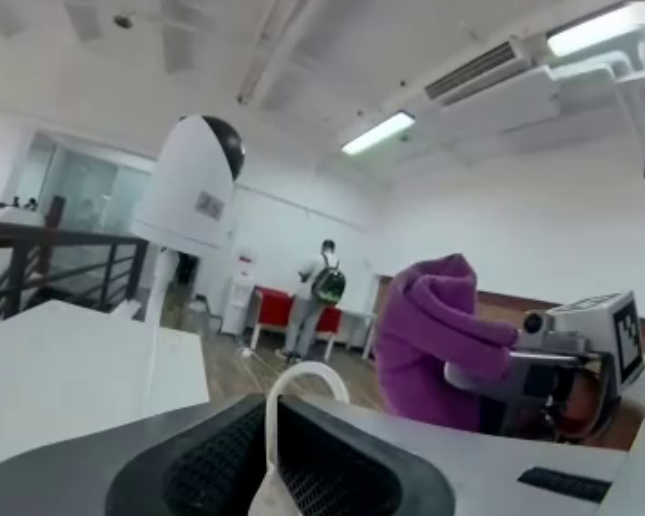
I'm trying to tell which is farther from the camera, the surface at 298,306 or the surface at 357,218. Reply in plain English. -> The surface at 357,218 is further away.
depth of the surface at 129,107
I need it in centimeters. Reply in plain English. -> Somewhere near 324 centimeters.
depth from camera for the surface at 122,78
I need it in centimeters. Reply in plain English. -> That's 311 centimeters.
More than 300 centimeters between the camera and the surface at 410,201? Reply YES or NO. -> YES
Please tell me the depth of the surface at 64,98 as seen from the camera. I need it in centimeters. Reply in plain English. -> 274 centimeters from the camera.
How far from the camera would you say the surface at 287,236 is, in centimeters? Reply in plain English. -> Estimated at 437 centimeters.
